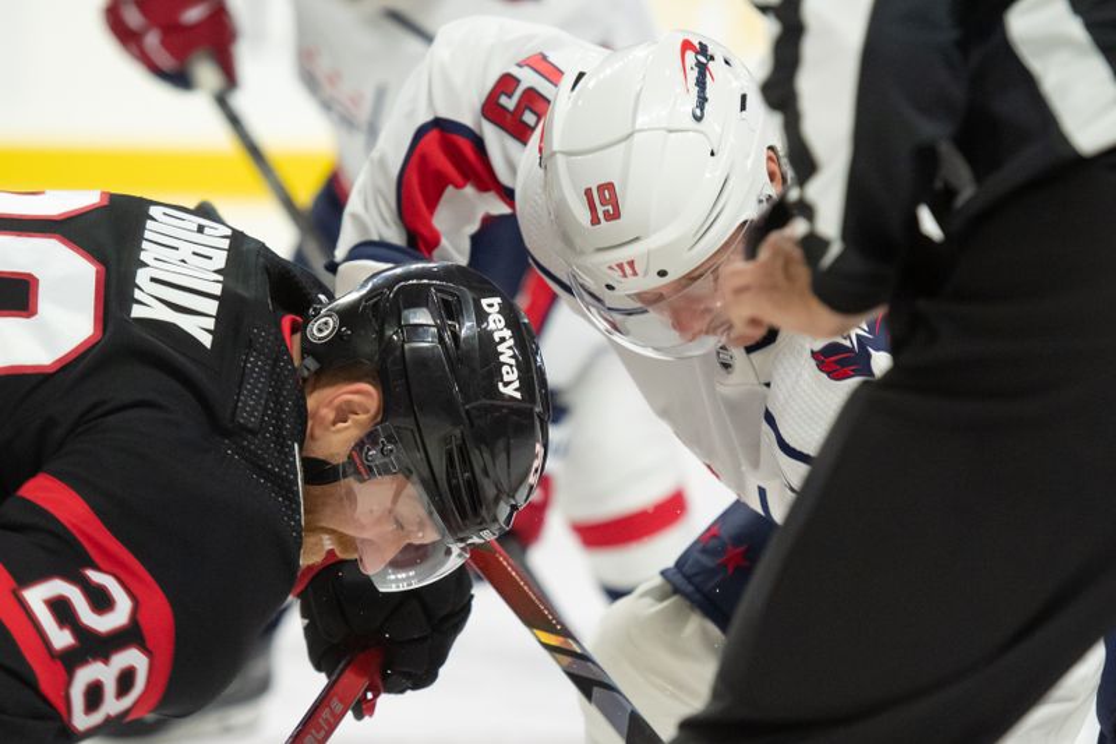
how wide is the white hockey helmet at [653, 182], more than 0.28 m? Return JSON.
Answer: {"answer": false}
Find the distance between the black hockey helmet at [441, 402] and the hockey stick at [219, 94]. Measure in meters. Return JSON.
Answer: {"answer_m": 1.52}
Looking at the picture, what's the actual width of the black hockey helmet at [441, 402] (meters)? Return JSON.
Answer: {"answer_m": 0.22}
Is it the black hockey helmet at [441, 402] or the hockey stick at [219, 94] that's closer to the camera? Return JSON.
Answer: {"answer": "black hockey helmet"}
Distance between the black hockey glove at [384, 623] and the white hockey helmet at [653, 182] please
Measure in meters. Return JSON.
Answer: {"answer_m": 0.51}
